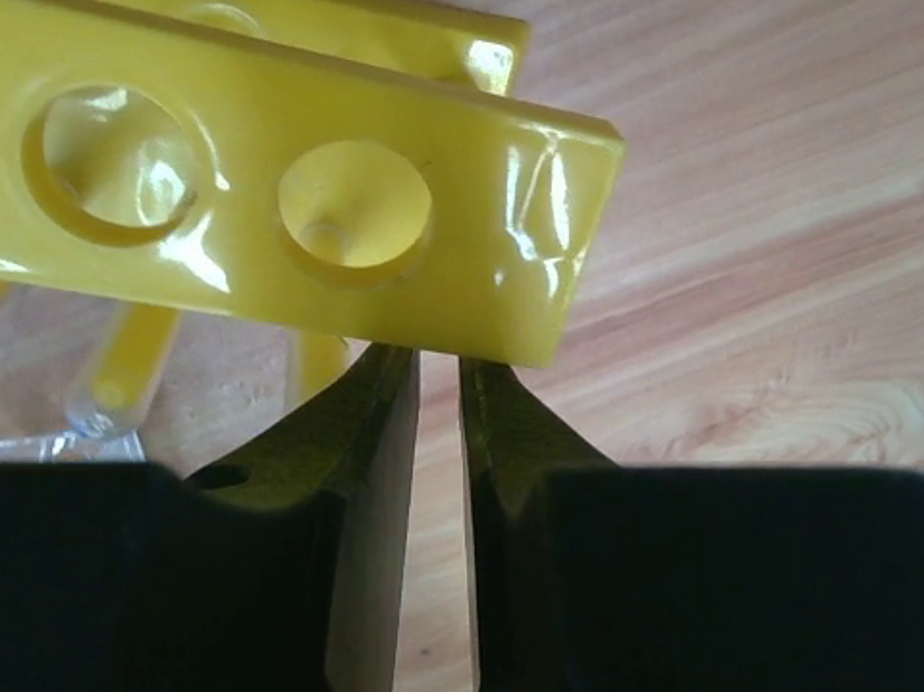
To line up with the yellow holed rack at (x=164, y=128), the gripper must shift left.
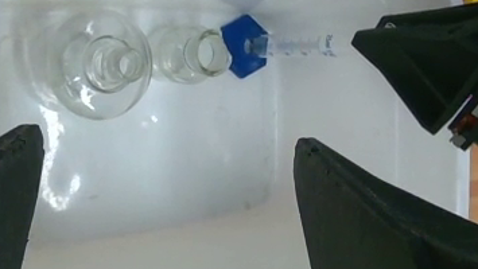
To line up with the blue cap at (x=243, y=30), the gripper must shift right.
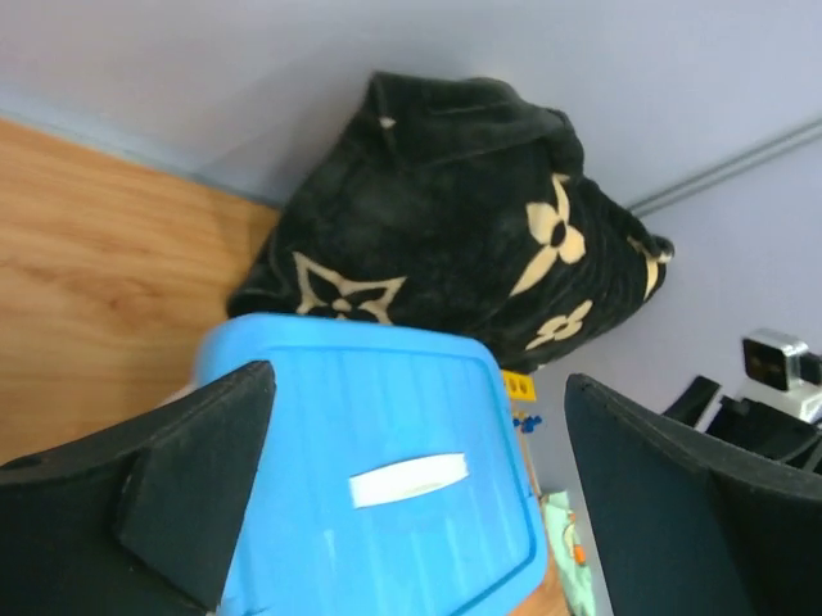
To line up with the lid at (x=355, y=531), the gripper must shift left.
